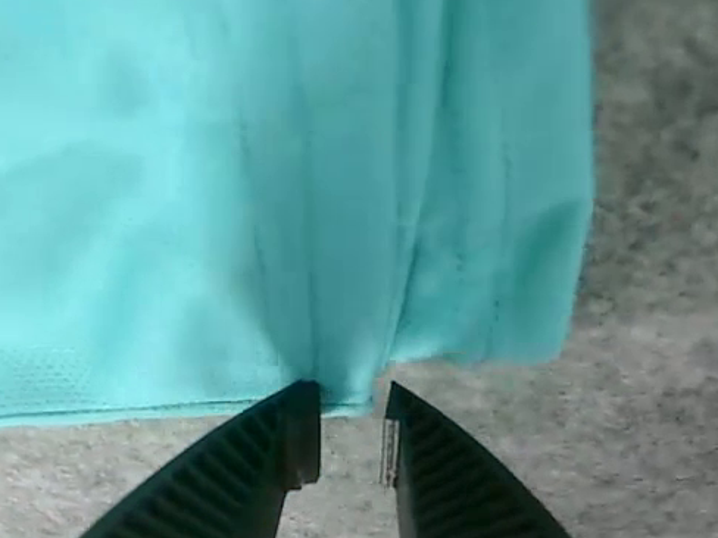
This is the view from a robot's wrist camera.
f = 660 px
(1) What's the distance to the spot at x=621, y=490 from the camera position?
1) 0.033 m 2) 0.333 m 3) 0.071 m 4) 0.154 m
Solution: 4) 0.154 m
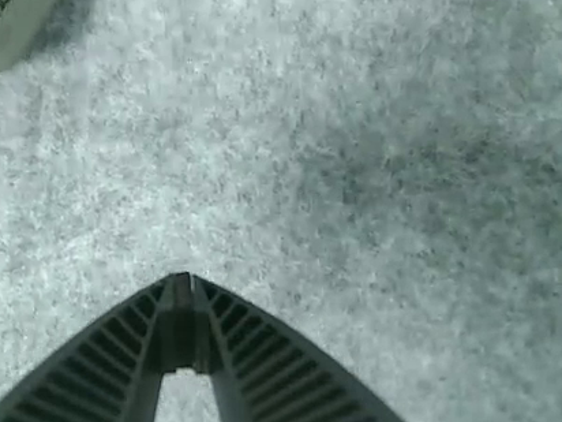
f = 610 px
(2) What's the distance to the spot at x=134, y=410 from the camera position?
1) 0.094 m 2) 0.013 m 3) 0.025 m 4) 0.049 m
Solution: 1) 0.094 m
